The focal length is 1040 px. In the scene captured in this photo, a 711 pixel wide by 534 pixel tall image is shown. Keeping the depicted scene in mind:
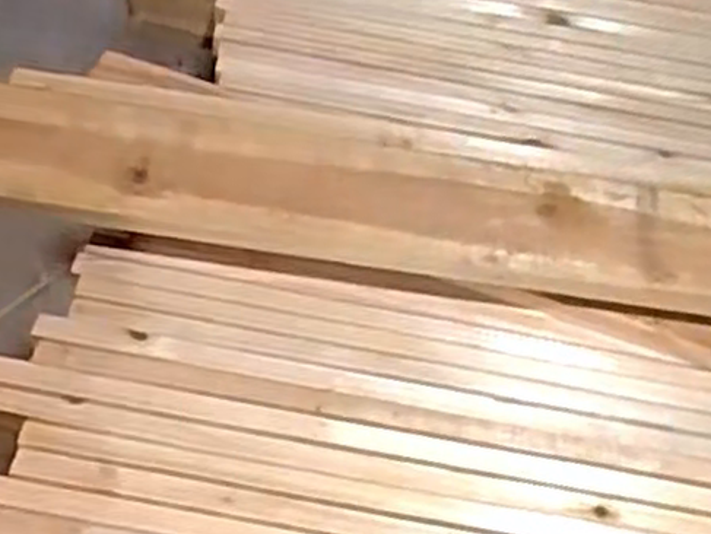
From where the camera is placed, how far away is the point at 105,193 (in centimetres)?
55.0

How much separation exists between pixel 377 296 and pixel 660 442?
0.17m

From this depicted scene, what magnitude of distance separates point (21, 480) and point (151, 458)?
0.198 feet

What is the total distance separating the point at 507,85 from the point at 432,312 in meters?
0.19

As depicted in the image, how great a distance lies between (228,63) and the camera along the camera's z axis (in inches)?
26.50

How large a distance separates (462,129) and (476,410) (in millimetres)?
197

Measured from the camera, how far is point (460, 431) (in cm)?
53.9

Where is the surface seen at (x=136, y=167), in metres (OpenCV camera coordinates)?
(-0.116, -0.053, 0.565)

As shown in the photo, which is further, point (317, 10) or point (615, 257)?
point (317, 10)

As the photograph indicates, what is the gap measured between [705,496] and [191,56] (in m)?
0.48

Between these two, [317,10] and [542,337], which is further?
[317,10]

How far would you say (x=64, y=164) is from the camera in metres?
0.56

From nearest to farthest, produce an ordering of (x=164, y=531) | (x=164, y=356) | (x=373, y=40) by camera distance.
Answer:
(x=164, y=531) → (x=164, y=356) → (x=373, y=40)

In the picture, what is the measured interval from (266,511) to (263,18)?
345 mm

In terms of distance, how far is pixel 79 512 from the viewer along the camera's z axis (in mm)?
499

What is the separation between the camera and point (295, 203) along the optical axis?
0.56 m

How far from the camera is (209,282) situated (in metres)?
0.58

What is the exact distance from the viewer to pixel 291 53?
27.11 inches

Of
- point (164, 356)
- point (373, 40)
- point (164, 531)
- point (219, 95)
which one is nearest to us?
point (164, 531)

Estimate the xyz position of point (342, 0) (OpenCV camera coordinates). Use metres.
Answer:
(-0.008, -0.182, 0.721)

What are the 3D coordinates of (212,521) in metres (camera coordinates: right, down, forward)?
(-0.068, 0.122, 0.500)

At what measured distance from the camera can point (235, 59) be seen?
677 mm

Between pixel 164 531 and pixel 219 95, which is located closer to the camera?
pixel 164 531
